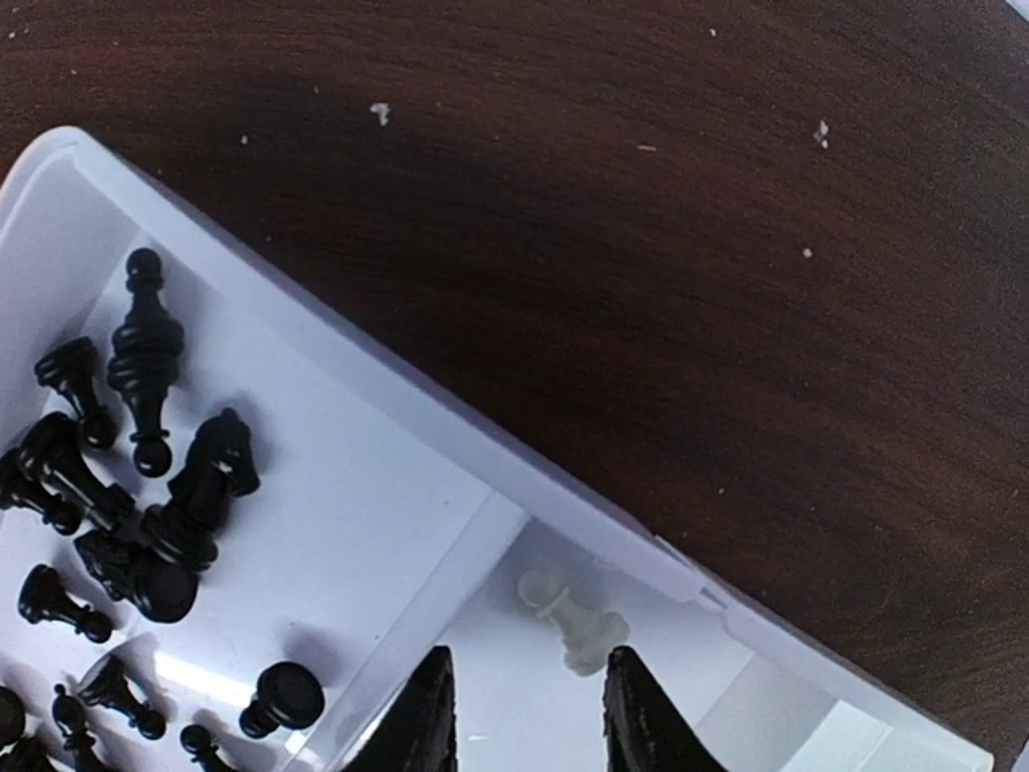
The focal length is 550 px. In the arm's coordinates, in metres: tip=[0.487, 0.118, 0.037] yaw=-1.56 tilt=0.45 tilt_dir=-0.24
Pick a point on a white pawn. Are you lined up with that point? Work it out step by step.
White pawn: at (590, 634)
Where the gripper would land: (520, 633)
Offset right in the picture ≈ 0.014 m
Offset up in the picture ≈ 0.002 m
Picture right, in the arm's axes = (cos(yaw), sin(yaw)) = (cos(-1.56), sin(-1.56)) = (0.011, -1.000)
Picture up, in the arm's axes = (-sin(yaw), cos(yaw)) = (1.000, 0.011)
Move = offset right × picture right + offset up × picture up = 0.014 × (0.011, -1.000) + 0.002 × (1.000, 0.011) = (0.002, -0.014) m
Goal = tip + move = (0.487, 0.118) + (0.002, -0.014) = (0.489, 0.104) m
Distance to move = √(0.002² + (-0.014)²) = 0.014 m
Lined up (within 0.02 m)? 0.014 < 0.02, so yes
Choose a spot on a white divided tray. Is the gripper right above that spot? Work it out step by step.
White divided tray: at (394, 523)
Where the gripper would land: (520, 633)
Offset right in the picture ≈ -0.026 m
Offset up in the picture ≈ 0.026 m
Picture right, in the arm's axes = (cos(yaw), sin(yaw)) = (cos(-1.56), sin(-1.56)) = (0.011, -1.000)
Picture up, in the arm's axes = (-sin(yaw), cos(yaw)) = (1.000, 0.011)
Move = offset right × picture right + offset up × picture up = -0.026 × (0.011, -1.000) + 0.026 × (1.000, 0.011) = (0.026, 0.026) m
Goal = tip + move = (0.487, 0.118) + (0.026, 0.026) = (0.513, 0.144) m
Distance to move = √(0.026² + 0.026²) = 0.037 m
Lined up (within 0.02 m)? 0.037 ≥ 0.02, so no
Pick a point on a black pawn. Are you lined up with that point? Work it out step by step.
Black pawn: at (148, 338)
Where the gripper would land: (520, 633)
Offset right in the picture ≈ -0.073 m
Offset up in the picture ≈ 0.064 m
Picture right, in the arm's axes = (cos(yaw), sin(yaw)) = (cos(-1.56), sin(-1.56)) = (0.011, -1.000)
Picture up, in the arm's axes = (-sin(yaw), cos(yaw)) = (1.000, 0.011)
Move = offset right × picture right + offset up × picture up = -0.073 × (0.011, -1.000) + 0.064 × (1.000, 0.011) = (0.063, 0.074) m
Goal = tip + move = (0.487, 0.118) + (0.063, 0.074) = (0.550, 0.192) m
Distance to move = √(0.063² + 0.074²) = 0.097 m
Lined up (within 0.02 m)? 0.097 ≥ 0.02, so no
